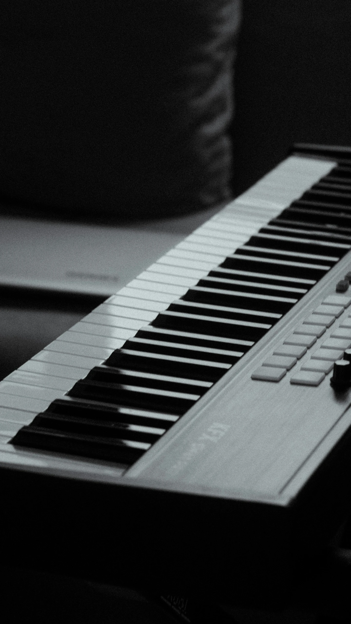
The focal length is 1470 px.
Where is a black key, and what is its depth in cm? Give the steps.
Location: (80, 445)
Edges: (14, 436), (147, 450)
Apparent span = √((147 − 14)² + (450 − 436)²) = 134 px
Actual span ≈ 8.5 cm
Distance = focal length × actual span ÷ apparent span = 1470 × 8.5 ÷ 134 = 93.2 cm
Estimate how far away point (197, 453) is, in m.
0.90
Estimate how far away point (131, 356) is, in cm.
105.8
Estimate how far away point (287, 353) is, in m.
1.03
